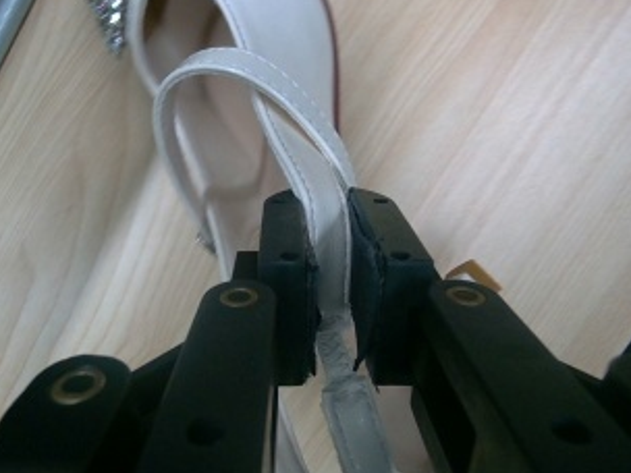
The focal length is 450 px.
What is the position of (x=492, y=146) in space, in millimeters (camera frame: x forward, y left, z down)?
(198, -76, -39)

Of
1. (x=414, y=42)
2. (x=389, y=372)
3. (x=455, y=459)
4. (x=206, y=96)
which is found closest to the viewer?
(x=455, y=459)

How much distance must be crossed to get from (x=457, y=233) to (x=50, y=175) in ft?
0.61

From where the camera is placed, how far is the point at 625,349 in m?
0.20

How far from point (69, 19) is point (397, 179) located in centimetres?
16.3

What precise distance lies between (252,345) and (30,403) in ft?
0.10

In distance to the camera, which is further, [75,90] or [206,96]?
[75,90]

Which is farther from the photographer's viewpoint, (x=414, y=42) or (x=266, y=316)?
(x=414, y=42)

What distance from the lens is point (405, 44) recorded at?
0.20 metres

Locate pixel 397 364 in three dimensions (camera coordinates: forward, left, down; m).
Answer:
(0.090, -0.016, 0.025)

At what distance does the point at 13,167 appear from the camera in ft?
0.66

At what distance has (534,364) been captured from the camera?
2.49 inches

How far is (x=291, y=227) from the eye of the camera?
99mm

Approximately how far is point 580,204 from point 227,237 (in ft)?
0.50

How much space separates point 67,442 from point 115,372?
0.040ft

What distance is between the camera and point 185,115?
0.511 ft

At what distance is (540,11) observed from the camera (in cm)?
19.3

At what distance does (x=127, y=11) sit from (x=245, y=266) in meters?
0.15

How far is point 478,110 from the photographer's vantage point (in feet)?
0.65

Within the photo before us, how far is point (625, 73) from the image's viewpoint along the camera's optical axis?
0.637ft

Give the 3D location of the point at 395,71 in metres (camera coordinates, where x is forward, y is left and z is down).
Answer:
(0.196, -0.034, -0.071)

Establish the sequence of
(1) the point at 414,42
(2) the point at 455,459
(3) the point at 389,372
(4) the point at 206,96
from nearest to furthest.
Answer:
(2) the point at 455,459 < (3) the point at 389,372 < (4) the point at 206,96 < (1) the point at 414,42

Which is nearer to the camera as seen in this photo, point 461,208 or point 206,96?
point 206,96
